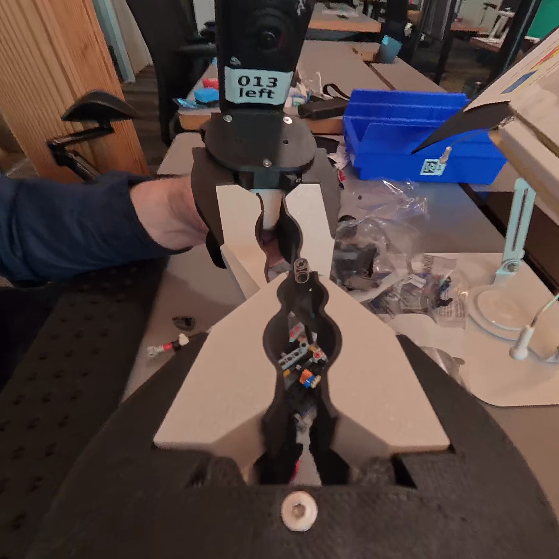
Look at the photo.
estimated 3D distance, pixel (521, 390) to pixel (15, 422)	45 centimeters.
depth to pixel (377, 170)	57 centimeters.
which nearer pixel (521, 390) vs pixel (146, 428)	Pixel (146, 428).
pixel (307, 304) depth	14 centimeters.
pixel (162, 395)-to-pixel (148, 62) depth gap	437 centimeters.
dist pixel (148, 62) to pixel (146, 428)	552 centimeters.
depth of pixel (15, 422)	25 centimeters.
distance pixel (162, 395) to pixel (307, 304)	8 centimeters.
